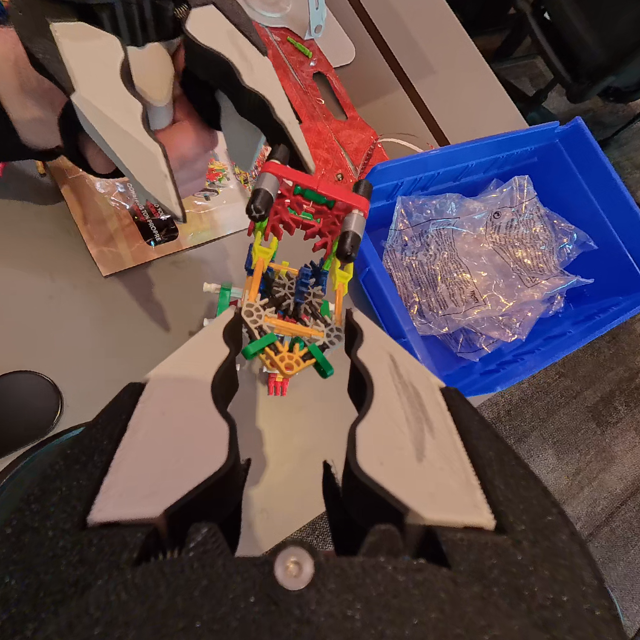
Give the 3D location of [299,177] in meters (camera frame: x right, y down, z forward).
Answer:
(-0.009, -0.054, 0.138)

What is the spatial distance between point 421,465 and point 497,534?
1.7 centimetres

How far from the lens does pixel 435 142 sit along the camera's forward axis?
498 mm

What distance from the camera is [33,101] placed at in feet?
0.757

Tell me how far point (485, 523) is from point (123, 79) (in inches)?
8.08

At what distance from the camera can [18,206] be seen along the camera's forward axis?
0.304 metres

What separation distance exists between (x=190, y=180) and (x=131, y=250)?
12.0 cm

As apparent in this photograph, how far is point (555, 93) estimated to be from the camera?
74.53 inches

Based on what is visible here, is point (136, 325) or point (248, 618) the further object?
point (136, 325)

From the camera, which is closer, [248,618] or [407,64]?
[248,618]

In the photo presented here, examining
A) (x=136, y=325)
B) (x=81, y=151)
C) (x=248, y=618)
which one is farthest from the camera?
(x=136, y=325)

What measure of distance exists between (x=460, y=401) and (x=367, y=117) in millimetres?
476

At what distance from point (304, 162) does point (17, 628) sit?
0.173 m

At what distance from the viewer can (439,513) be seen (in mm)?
62

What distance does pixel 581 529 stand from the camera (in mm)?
1207

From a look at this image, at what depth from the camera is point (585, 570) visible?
5.5 centimetres

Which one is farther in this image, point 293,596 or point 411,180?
point 411,180

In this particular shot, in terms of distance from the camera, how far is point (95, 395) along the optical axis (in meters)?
0.274

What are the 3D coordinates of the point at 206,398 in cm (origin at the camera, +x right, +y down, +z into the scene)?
(-2.9, 2.0, 8.5)

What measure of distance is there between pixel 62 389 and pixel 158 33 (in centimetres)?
25.8

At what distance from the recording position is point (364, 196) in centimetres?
14.8

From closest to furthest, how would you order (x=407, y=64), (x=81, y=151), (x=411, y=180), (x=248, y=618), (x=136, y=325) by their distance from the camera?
(x=248, y=618) → (x=81, y=151) → (x=136, y=325) → (x=411, y=180) → (x=407, y=64)

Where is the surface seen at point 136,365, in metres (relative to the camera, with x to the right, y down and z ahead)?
(-0.164, 0.041, 0.292)
